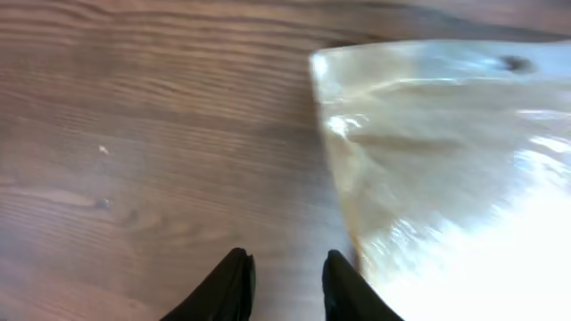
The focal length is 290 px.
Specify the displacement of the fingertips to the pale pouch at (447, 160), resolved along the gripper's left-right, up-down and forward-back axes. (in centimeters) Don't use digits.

nine centimetres to the right, then zero centimetres up, then seven centimetres forward

